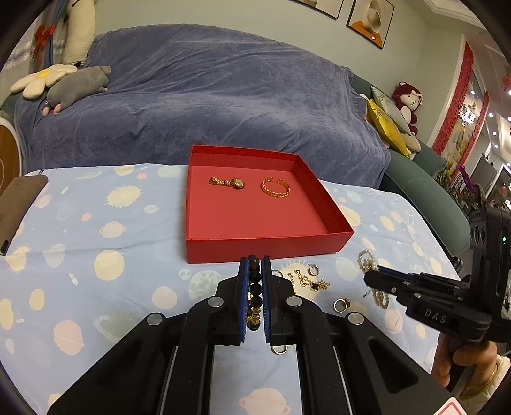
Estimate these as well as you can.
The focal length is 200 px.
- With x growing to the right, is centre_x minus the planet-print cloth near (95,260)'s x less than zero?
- no
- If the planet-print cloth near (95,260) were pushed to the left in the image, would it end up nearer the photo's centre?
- no
